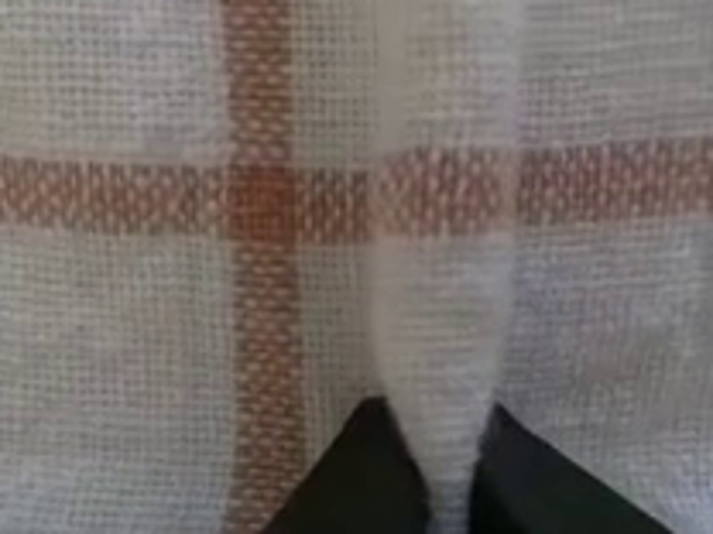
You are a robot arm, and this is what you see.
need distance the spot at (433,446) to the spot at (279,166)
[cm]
3.4
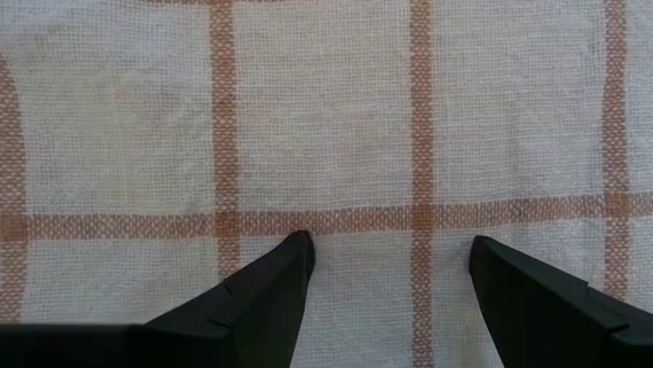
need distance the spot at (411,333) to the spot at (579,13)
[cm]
10.7
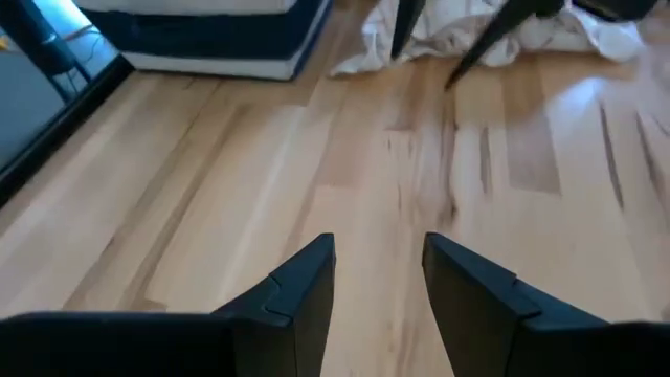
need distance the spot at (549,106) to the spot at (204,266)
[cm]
38.6
